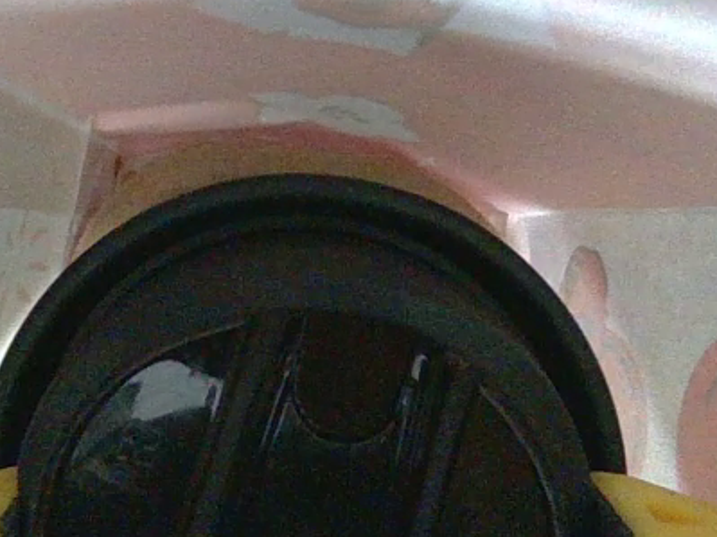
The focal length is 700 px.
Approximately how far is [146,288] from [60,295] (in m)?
0.013

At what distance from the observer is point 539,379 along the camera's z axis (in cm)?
8.5

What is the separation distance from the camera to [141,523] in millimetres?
81

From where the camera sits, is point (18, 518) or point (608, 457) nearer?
point (18, 518)

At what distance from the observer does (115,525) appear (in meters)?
0.080

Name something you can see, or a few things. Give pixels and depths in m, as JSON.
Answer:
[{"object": "takeout coffee", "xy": [302, 491], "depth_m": 0.084}]

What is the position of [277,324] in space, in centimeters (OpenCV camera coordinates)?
(-0.9, 0.6, 8.1)

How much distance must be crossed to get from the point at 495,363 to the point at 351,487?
23 mm

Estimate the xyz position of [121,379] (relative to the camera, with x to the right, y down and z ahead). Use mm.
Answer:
(-27, 13, 79)

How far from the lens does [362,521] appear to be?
85mm

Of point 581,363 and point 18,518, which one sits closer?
point 18,518

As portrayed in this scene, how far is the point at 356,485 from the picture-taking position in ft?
0.278

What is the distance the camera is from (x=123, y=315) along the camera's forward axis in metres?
0.081

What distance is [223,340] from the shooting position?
80 millimetres

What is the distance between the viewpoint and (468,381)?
8.4 centimetres

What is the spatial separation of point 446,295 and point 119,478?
0.144 ft

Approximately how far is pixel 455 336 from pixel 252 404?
0.025m
